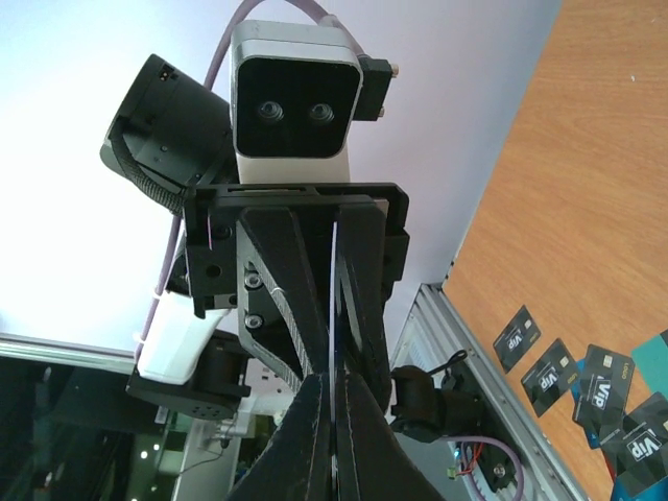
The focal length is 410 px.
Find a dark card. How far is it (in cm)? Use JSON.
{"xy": [548, 380], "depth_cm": 48.1}
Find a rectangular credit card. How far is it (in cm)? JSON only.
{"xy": [606, 376], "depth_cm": 40.8}
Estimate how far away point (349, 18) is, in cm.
64.2
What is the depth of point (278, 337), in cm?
16.4
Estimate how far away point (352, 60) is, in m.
0.13
